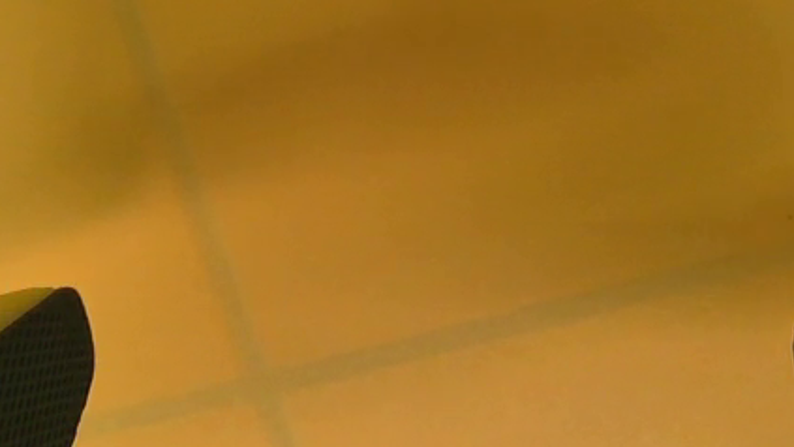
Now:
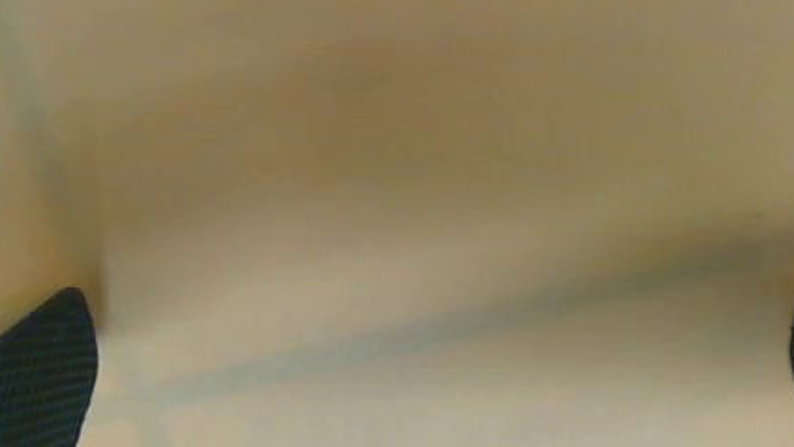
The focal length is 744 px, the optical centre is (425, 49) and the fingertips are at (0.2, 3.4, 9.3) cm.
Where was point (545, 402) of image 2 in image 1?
[600, 394]
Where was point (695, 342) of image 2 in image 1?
[727, 342]
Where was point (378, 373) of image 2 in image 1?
[462, 362]
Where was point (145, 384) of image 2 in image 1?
[265, 368]
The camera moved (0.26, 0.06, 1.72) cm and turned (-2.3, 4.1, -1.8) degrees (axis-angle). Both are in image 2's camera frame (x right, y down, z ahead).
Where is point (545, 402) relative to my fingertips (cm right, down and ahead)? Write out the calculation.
Same point in image 1: (600, 394)
Lens distortion: small
With the camera's turn undone = (600, 394) rotated by (2.3, -4.1, 1.8) degrees = (532, 358)
Disparity in y = 358 - 402 = -44 px
Pixels from centre = 358 - 49 = 309 px
Depth = (focal length × move down - pixels from centre × move ahead) / disparity = (744 × 0.06 - 309 × 1.72) / (-44) = (44.64 - 531.48) / (-44) = -486.84 / (-44) = 11.1 cm
Right of the camera = (x - centre x) × depth / focal length = (545 - 425) × 11.1 / 744 = 1.8 cm
Down from the camera = (y - centre y) × depth / focal length = (402 - 49) × 11.1 / 744 = 5.3 cm
Offset = (right, down, depth) - fingertips = (1.8, 5.3, 11.1) - (0.2, 3.4, 9.3) = (1.6, 1.9, 1.8) cm
Between the fingers? no
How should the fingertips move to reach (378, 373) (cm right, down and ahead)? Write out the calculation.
Same point in image 1: (462, 362)
Lens distortion: small
With the camera's turn undone = (462, 362) rotated by (2.3, -4.1, 1.8) degrees = (399, 327)
Disparity in y = 327 - 373 = -46 px
Pixels from centre = 327 - 49 = 278 px
Depth = (focal length × move down - pixels from centre × move ahead) / disparity = (744 × 0.06 - 278 × 1.72) / (-46) = (44.64 - 478.16) / (-46) = -433.52 / (-46) = 9.4 cm
Right of the camera = (x - centre x) × depth / focal length = (378 - 425) × 9.4 / 744 = -0.6 cm
Down from the camera = (y - centre y) × depth / focal length = (373 - 49) × 9.4 / 744 = 4.1 cm
Offset = (right, down, depth) - fingertips = (-0.6, 4.1, 9.4) - (0.2, 3.4, 9.3) = (-0.8, 0.7, 0.1) cm
Between the fingers? yes
